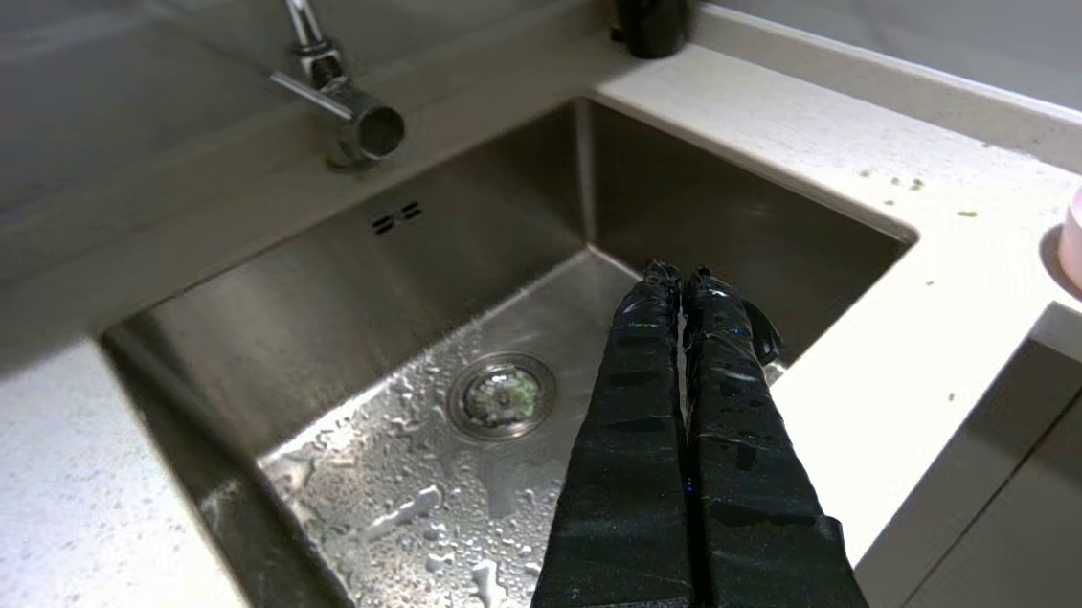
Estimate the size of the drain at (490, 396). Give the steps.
Physical size ≈ 11.6 cm
Edge pixels: (448, 396), (554, 396)
Apparent size = 554 - 448 = 106 px
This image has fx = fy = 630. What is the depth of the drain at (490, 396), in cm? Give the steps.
Depth = focal length * physical size / apparent size = 630 * 11.6 / 106 = 68.9 cm
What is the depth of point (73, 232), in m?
0.50
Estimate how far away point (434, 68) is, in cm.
66.5
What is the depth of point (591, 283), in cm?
78.7
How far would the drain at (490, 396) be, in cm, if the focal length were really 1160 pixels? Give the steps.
Depth = focal length * physical size / apparent size = 1160 * 11.6 / 106 = 126.9 cm
